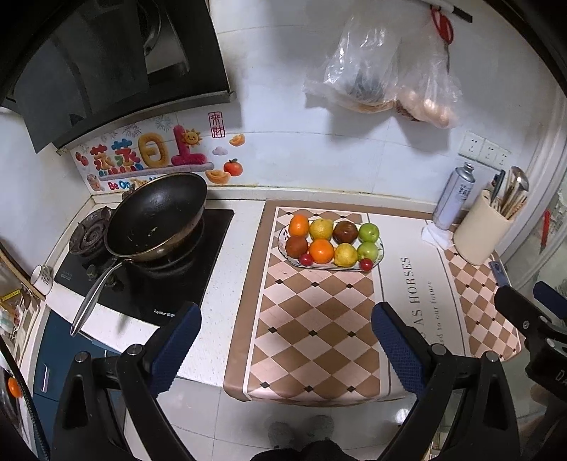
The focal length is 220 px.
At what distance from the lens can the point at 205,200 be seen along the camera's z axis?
47.7 cm

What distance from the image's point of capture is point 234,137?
559 millimetres

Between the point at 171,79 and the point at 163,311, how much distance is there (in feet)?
1.790

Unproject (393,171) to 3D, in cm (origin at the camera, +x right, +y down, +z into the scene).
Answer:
(33.1, -21.4, 58.5)

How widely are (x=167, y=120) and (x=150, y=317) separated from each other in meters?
0.552

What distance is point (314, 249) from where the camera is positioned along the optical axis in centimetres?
50.5

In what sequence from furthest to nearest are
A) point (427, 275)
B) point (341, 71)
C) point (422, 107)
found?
point (427, 275)
point (422, 107)
point (341, 71)

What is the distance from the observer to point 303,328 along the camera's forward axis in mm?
430

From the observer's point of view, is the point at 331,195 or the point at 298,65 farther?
the point at 331,195

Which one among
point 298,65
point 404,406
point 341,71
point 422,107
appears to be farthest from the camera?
point 404,406

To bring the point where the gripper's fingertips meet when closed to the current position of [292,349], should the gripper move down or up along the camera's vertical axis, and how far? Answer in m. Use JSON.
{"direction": "down", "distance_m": 0.183}

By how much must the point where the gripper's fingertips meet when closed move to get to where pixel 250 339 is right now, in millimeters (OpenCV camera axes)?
(-71, 168, 284)

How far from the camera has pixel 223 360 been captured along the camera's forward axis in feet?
1.251

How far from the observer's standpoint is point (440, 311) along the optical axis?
428 millimetres

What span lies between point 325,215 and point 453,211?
17.36 inches

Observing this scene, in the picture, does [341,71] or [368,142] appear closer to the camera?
[341,71]

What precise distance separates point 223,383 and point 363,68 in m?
0.663

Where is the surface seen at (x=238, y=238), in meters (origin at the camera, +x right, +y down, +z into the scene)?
(-0.129, -0.007, 0.598)

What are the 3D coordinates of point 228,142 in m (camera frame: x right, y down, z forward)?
(-0.165, -0.285, 0.573)

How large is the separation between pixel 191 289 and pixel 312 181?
1.528 ft

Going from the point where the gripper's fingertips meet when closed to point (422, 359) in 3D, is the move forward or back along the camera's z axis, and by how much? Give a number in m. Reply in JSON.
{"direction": "back", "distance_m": 0.068}

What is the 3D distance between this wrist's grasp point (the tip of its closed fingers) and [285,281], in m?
0.381

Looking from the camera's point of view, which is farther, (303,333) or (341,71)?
(303,333)

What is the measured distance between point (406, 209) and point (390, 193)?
93 millimetres

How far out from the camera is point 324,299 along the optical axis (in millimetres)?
474

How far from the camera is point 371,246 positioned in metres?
0.501

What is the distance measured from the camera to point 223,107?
486 millimetres
